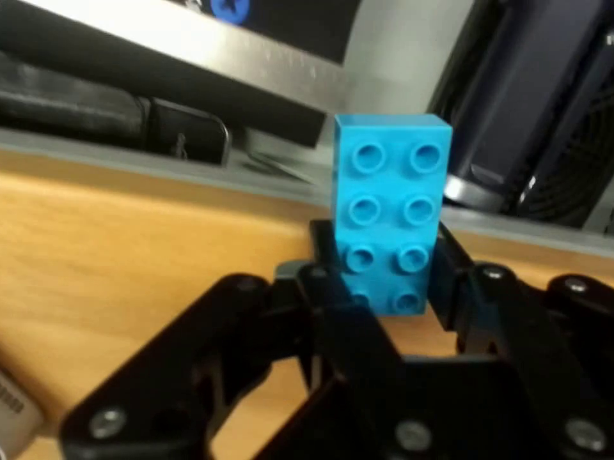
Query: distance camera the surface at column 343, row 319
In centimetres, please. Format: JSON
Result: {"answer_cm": 10.1}
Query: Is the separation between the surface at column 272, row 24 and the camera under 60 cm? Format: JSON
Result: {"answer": true}
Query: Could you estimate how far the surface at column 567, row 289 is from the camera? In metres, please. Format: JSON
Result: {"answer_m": 0.126}
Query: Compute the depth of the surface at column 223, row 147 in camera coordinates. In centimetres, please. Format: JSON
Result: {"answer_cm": 28.2}
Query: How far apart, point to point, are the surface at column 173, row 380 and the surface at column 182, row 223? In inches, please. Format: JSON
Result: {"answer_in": 3.1}
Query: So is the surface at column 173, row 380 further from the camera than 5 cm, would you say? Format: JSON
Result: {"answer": true}
